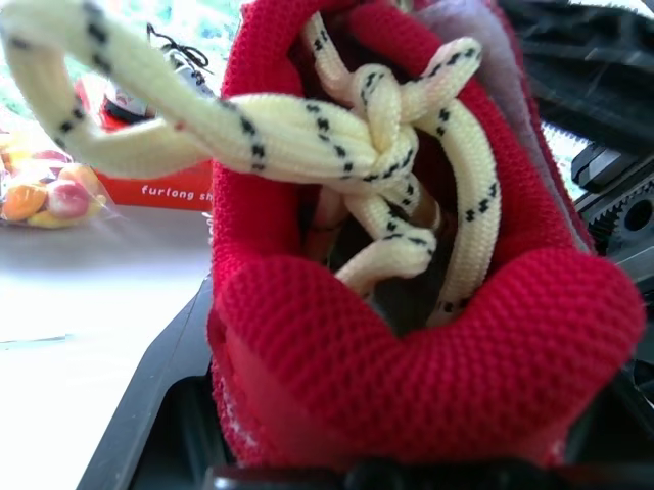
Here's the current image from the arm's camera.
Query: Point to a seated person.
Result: not in view
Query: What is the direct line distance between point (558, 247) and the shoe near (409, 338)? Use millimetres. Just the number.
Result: 26
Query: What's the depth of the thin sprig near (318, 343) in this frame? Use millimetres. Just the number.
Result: not in this picture
